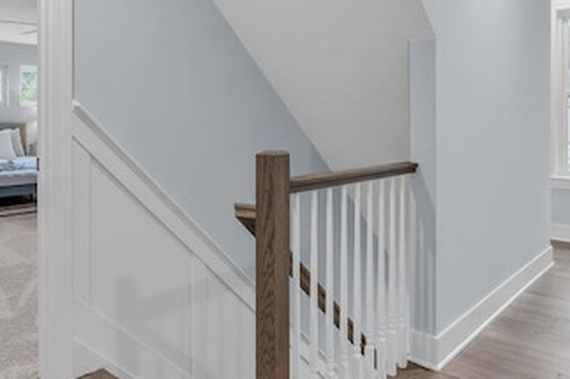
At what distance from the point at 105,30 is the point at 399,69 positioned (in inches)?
57.2

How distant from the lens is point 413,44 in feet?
8.10

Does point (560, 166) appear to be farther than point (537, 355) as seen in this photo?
Yes

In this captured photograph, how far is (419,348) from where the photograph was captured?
2.67 metres

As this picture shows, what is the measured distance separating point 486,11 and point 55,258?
256cm

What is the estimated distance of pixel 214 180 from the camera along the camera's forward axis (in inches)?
117

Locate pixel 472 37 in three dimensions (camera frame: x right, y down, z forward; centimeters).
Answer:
(96, -80, 280)

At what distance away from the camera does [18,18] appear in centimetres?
601

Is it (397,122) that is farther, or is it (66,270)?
(397,122)

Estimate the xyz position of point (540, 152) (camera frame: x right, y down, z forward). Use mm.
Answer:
(1801, -294, 4017)

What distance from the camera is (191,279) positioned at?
2591 mm

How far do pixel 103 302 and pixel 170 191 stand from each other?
0.63m

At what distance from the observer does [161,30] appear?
249cm

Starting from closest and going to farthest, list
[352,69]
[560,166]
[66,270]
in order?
[66,270]
[352,69]
[560,166]

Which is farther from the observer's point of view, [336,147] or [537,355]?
[336,147]

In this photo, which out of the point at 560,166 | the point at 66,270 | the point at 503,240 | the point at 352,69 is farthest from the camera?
the point at 560,166

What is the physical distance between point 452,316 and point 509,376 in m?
0.33

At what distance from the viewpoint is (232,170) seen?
10.1 feet

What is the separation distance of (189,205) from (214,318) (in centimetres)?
59

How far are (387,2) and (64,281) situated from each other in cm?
186

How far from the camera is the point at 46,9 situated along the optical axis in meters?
1.99

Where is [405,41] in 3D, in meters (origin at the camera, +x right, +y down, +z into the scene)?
(0.56, -0.71, 2.51)

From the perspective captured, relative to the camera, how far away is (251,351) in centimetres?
289
